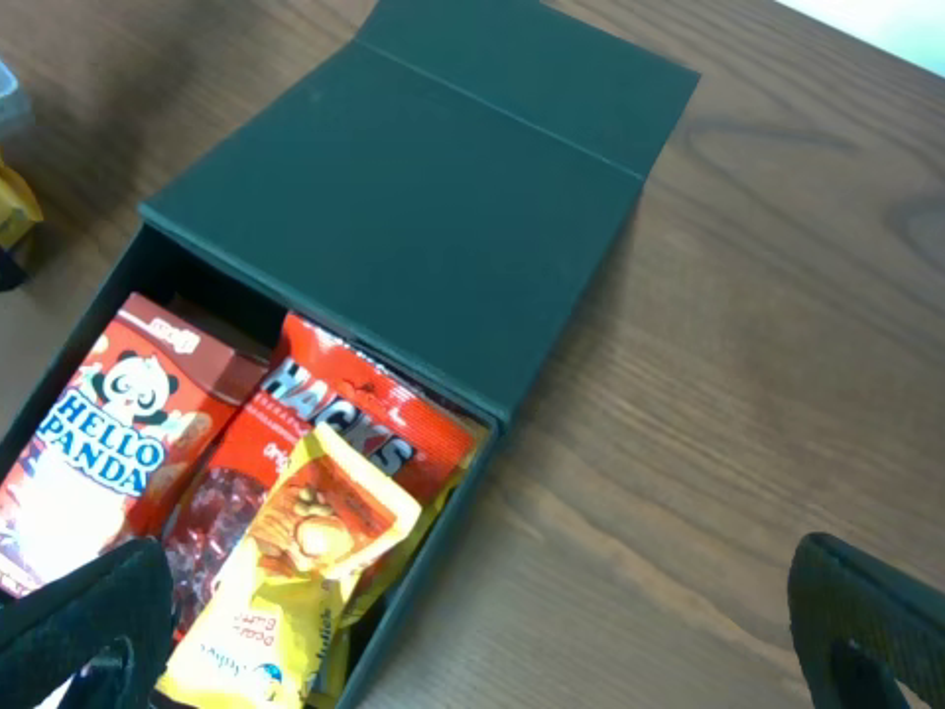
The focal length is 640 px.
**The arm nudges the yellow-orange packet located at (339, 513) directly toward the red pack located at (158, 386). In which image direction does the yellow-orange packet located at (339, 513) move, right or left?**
Left

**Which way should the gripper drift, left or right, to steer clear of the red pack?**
Right

